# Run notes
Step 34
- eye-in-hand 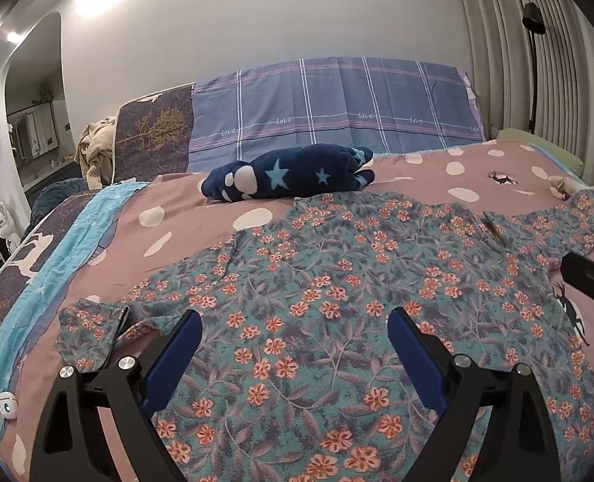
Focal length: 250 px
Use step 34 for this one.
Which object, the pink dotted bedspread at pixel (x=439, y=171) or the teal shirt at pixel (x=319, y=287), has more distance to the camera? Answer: pink dotted bedspread
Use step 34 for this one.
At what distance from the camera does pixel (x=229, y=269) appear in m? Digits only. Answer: 0.312
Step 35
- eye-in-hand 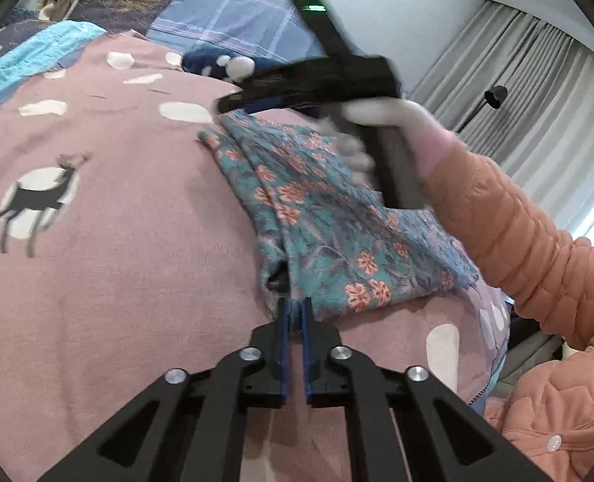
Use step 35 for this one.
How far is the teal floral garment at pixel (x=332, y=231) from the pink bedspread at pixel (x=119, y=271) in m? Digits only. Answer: 0.132
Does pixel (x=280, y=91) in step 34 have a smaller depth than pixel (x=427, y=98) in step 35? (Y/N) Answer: Y
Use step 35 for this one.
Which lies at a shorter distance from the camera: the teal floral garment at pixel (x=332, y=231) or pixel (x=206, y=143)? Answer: teal floral garment at pixel (x=332, y=231)
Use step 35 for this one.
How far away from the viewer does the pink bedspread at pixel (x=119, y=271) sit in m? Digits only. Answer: 0.095
